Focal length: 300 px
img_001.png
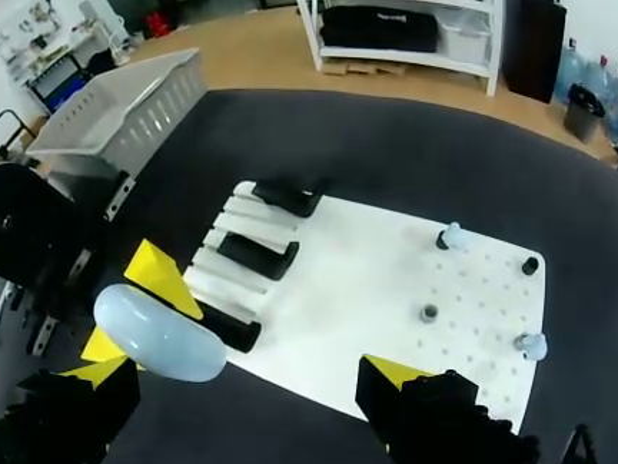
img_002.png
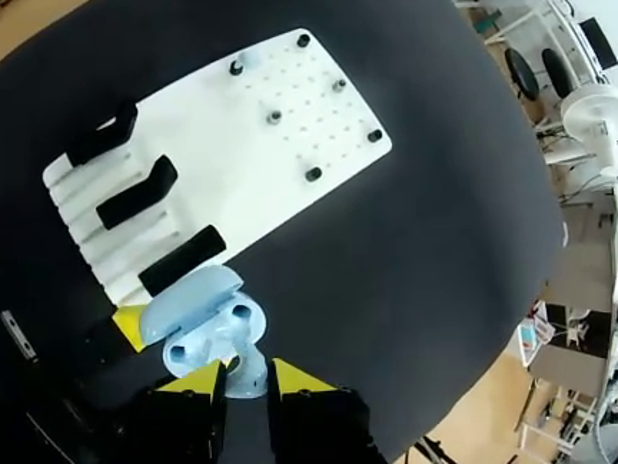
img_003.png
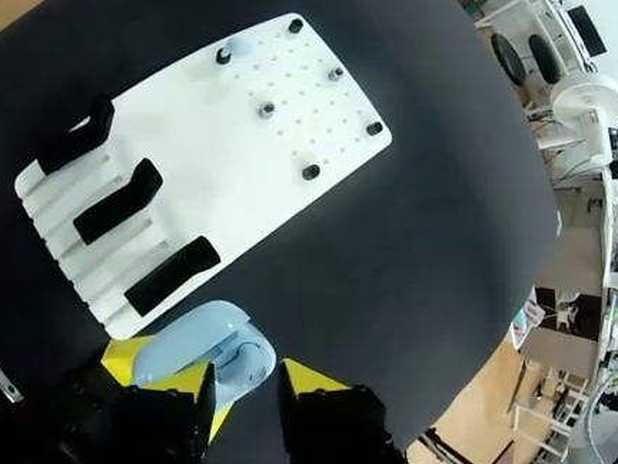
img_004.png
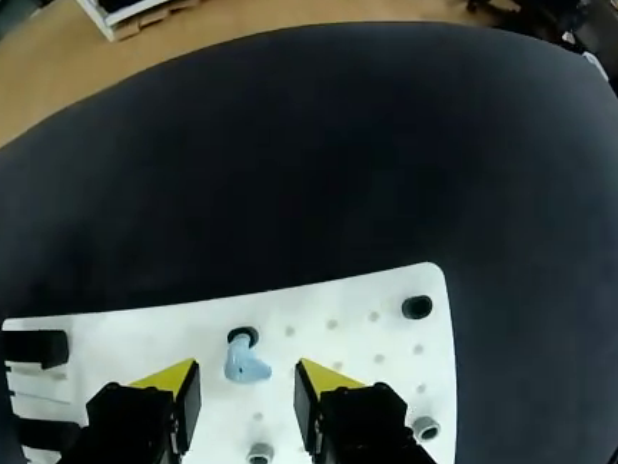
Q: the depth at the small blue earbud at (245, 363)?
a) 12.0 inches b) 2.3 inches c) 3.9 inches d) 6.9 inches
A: c
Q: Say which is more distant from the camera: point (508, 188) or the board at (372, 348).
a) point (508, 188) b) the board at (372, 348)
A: a
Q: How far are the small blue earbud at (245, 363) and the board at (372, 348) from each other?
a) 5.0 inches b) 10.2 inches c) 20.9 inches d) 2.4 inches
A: d
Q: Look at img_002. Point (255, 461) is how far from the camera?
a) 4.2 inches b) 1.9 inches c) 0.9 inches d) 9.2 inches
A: d
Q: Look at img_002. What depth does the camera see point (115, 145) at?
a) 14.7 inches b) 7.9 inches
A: b
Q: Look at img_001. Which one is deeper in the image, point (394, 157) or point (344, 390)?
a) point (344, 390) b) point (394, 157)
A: b
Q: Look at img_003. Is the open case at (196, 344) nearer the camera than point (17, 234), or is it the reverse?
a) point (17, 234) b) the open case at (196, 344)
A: b
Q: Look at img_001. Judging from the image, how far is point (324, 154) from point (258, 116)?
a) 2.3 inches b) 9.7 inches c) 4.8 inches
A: c
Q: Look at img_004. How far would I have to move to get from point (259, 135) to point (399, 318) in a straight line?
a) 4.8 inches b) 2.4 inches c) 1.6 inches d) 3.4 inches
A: a
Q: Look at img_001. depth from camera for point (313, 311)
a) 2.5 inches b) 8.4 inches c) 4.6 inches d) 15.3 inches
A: b
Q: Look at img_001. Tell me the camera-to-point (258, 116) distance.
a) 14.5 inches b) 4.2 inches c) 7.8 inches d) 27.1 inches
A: a
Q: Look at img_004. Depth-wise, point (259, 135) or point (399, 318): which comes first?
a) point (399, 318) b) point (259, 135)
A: a
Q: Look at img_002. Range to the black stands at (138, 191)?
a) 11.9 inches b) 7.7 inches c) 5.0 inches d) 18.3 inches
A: b
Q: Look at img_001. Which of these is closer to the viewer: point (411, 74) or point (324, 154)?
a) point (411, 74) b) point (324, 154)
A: b
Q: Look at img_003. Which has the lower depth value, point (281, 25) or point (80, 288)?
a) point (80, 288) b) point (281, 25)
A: a
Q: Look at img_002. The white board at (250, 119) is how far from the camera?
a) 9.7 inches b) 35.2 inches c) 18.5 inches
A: a
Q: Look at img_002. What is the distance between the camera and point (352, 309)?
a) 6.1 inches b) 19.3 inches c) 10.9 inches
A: c
